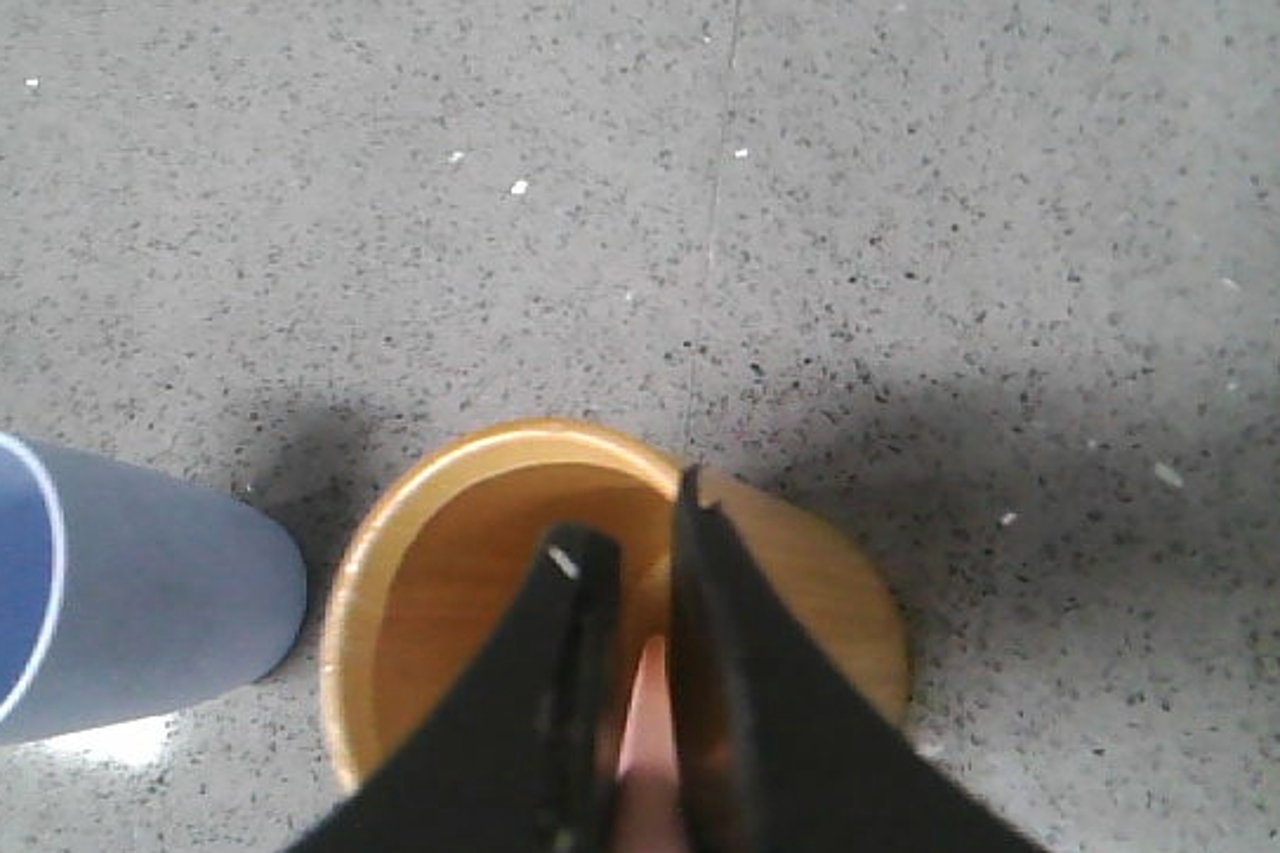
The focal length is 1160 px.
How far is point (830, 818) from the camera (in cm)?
6.6
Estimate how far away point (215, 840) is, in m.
0.359
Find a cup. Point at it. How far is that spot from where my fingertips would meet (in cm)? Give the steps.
Where the fingertips would meet: at (649, 609), depth ≈ 11.7 cm
Cup: at (64, 590), depth ≈ 26.7 cm
Forward = object depth − fingertip depth = 26.7 − 11.7 = 15.0 cm
Right of the fingertips ≈ -13.0 cm
Down from the fingertips ≈ 3.6 cm
Total distance = √(forward² + right² + down²) = √(15.0² + (-13.0)² + 3.6²) = 20.2 cm
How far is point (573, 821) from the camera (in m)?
0.066
